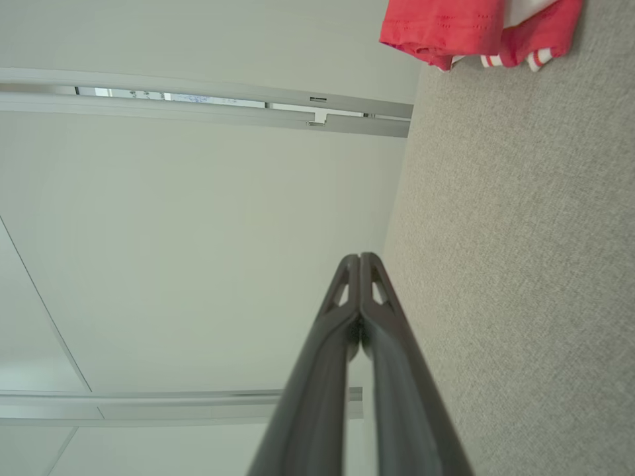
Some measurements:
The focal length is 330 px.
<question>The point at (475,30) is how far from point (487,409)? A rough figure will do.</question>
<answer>Approx. 9 inches.</answer>
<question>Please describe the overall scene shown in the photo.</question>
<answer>A dark grey gripper extends from the bottom edge over a plain, speckled light grey surface. A red and white fabric item lies at the upper right, partly out of view. On the left are large pale panels with metallic-looking strips running across them.</answer>
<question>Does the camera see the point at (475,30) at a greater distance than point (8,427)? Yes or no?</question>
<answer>No.</answer>
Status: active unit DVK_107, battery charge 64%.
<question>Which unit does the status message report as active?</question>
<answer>DVK_107</answer>
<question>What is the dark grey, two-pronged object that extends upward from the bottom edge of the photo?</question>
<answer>The robot's or hand-held device's gripper.</answer>
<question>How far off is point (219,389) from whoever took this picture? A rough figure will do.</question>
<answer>Approx. 48 inches.</answer>
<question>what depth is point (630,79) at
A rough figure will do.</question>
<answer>Approx. 5 inches.</answer>
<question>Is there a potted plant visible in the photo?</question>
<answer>No, there is no potted plant visible in the photo.</answer>
